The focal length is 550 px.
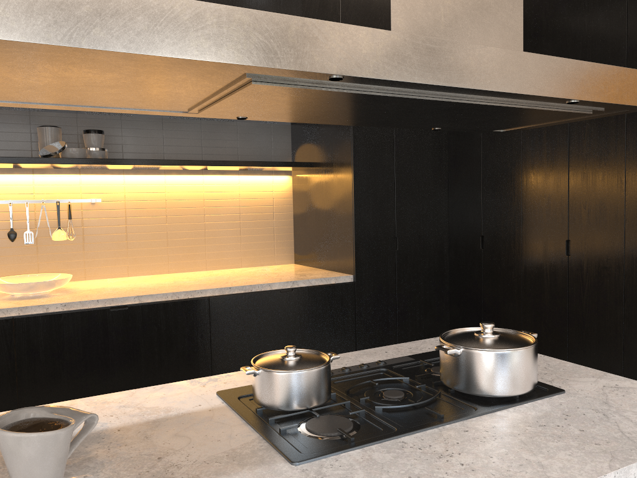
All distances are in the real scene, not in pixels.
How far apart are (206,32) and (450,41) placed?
19.6 inches

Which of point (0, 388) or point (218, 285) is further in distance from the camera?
point (218, 285)

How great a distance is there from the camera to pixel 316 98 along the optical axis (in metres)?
1.15

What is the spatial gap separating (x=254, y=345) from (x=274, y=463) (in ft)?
8.46

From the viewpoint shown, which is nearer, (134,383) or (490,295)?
(134,383)

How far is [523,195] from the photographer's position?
374 cm

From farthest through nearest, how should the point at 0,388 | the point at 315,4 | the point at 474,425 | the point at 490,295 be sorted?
1. the point at 490,295
2. the point at 0,388
3. the point at 315,4
4. the point at 474,425

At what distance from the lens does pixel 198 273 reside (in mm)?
4355

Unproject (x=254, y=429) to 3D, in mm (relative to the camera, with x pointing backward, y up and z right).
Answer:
(-1282, -443, -148)

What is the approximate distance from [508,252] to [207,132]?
2.51 metres

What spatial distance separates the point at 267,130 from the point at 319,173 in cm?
68

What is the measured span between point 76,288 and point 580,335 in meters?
3.26

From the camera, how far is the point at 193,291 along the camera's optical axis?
3479 millimetres

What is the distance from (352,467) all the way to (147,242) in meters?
3.51

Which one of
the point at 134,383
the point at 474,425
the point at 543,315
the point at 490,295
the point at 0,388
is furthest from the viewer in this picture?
the point at 490,295

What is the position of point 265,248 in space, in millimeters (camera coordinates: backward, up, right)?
(-4767, -78, -454)

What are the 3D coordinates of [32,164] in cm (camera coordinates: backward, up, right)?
(-354, 48, -184)

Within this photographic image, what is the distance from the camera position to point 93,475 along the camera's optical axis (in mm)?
1086

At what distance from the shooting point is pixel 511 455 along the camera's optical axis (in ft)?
3.70

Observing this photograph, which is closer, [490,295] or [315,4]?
[315,4]

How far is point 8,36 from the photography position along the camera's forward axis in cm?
74

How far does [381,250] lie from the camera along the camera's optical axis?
13.5 ft

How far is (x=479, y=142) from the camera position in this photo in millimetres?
4072
